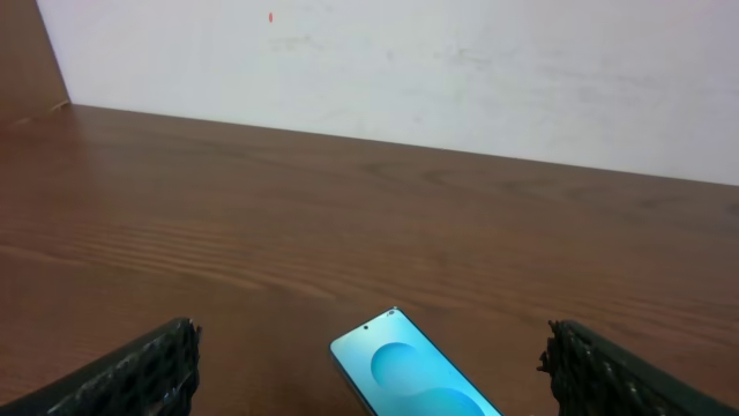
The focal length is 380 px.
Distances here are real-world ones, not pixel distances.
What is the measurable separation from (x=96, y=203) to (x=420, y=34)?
0.453m

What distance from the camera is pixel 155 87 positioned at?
590 mm

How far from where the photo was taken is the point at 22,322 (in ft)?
0.886

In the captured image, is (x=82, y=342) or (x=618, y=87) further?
(x=618, y=87)

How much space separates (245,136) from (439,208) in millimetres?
320

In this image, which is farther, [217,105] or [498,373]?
[217,105]

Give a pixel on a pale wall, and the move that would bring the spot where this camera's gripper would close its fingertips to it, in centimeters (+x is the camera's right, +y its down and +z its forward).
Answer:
(403, 80), offset (4.7, -22.4, 46.2)

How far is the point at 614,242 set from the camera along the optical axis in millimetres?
438

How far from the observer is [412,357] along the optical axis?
0.885 ft

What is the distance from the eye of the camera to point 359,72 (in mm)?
556

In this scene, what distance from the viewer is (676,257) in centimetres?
42.6

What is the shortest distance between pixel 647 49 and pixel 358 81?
406mm

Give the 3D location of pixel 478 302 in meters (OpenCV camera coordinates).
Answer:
(0.095, 0.084, 0.335)

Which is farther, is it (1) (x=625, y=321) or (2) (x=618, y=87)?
(2) (x=618, y=87)

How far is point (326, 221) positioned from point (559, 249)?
260mm

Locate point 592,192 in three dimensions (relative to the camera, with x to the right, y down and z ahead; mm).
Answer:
(320, -23, 542)

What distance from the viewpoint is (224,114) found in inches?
23.81

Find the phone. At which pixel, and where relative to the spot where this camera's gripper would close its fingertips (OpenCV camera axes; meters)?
(417, 376), offset (0.032, 0.082, 0.162)

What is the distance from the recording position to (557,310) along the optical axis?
1.099 ft
